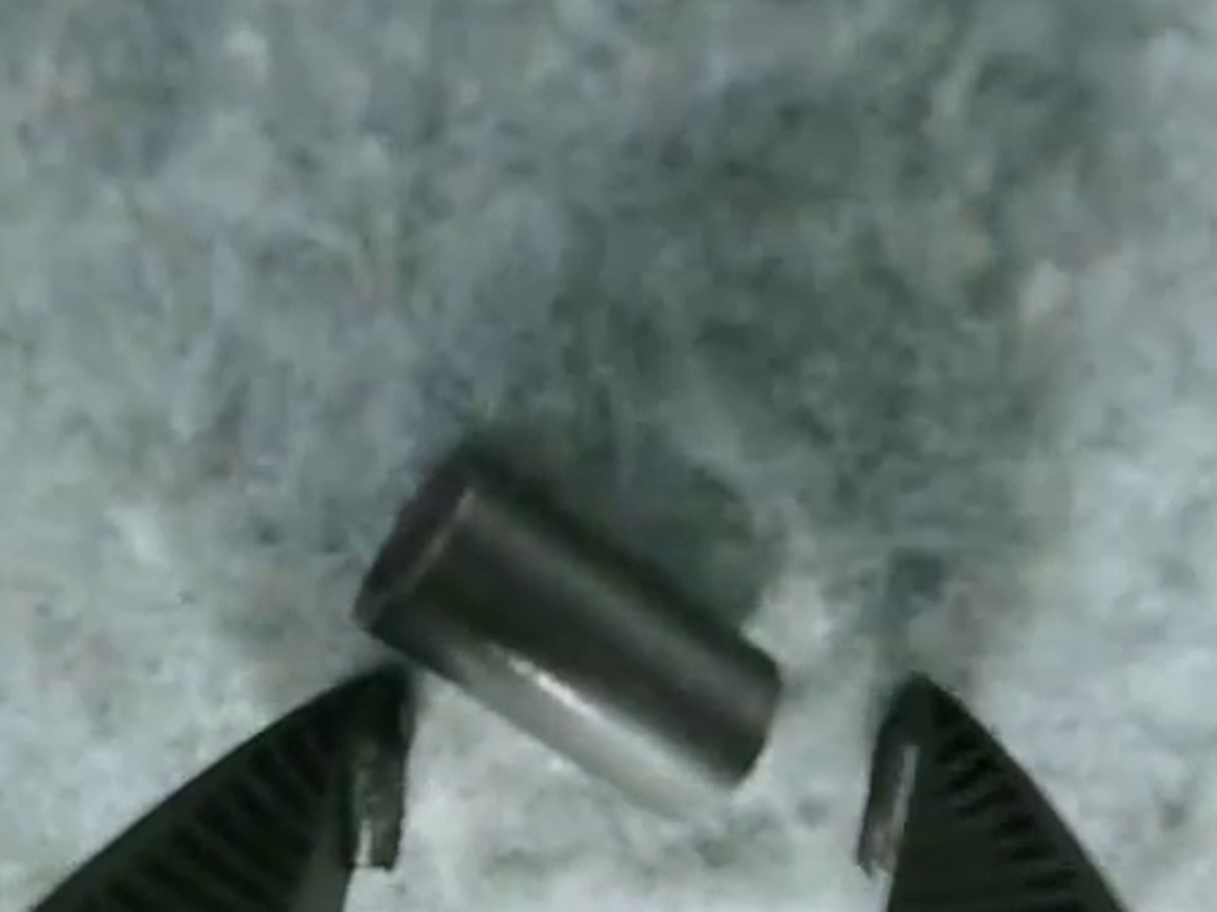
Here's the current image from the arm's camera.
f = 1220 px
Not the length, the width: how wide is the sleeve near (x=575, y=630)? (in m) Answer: Approx. 0.018 m.
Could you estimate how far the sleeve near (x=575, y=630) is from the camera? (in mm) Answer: Approx. 102 mm.
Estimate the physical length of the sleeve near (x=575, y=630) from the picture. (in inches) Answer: Approx. 1.5 in.
